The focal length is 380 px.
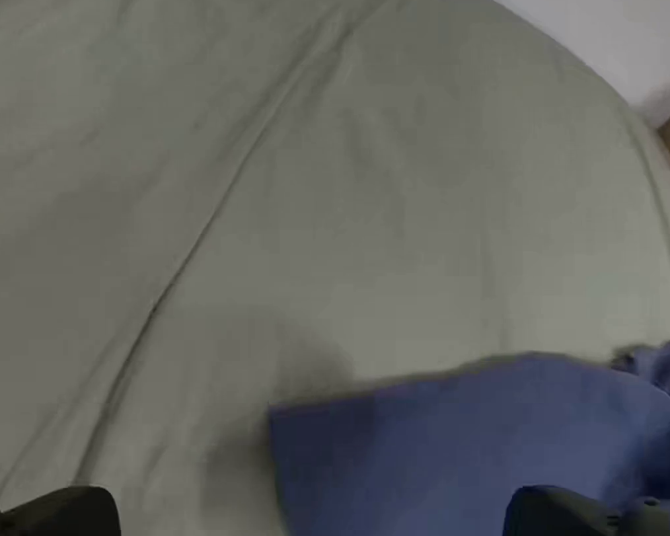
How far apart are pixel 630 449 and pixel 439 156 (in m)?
0.246

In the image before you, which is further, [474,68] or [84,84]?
[474,68]

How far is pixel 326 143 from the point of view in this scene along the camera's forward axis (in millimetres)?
208

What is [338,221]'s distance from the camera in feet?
0.605

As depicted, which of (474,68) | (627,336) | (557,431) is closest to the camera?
(557,431)

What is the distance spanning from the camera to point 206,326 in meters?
0.140

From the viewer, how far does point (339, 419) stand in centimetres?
14.2

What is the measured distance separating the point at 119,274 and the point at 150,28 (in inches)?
7.80

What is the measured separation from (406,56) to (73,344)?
1.056 ft

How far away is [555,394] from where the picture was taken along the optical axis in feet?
0.608

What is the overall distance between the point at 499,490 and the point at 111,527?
16.6 cm

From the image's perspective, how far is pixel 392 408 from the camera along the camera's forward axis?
150 millimetres

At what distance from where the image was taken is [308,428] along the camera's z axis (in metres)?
0.137

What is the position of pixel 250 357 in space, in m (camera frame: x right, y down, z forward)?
(-0.033, 0.035, 0.140)

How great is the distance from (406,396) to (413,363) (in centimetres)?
1.5

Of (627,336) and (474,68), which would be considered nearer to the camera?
(627,336)

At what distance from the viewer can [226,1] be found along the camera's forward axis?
25.8 centimetres

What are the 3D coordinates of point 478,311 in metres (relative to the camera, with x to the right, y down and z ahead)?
(0.077, 0.022, 0.190)

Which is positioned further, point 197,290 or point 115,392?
point 197,290

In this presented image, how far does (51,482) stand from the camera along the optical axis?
0.092 meters

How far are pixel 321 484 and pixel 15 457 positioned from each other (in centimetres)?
12.0

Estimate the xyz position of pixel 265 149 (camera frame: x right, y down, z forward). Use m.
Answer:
(-0.035, -0.063, 0.191)

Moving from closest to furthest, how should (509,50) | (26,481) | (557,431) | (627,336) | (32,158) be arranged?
(26,481), (32,158), (557,431), (627,336), (509,50)
